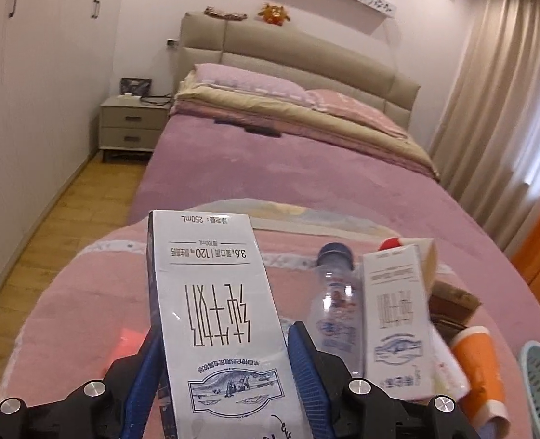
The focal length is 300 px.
Input: If I'm looking through this camera, how far away is point (98, 51) (m)?
Output: 1.49 meters
Input: If I'm looking through this camera, how far away is point (160, 54) (m)?
Output: 1.89 meters
Input: If I'm looking through this camera, how far away is point (398, 142) (m)?
Output: 1.80 meters
Input: If I'm looking through this camera, how far away is point (319, 27) (m)?
Output: 1.97 meters
Input: If I'm looking through this camera, how far away is point (49, 258) (m)?
Output: 1.07 meters
Input: If I'm looking through this camera, how far away is point (87, 366) (m)?
Output: 0.17 meters
Input: the camera and point (102, 167) more than 3 meters apart?
Output: No
Input: How far does point (102, 167) sit from point (49, 258) (m)?
Output: 0.94 meters
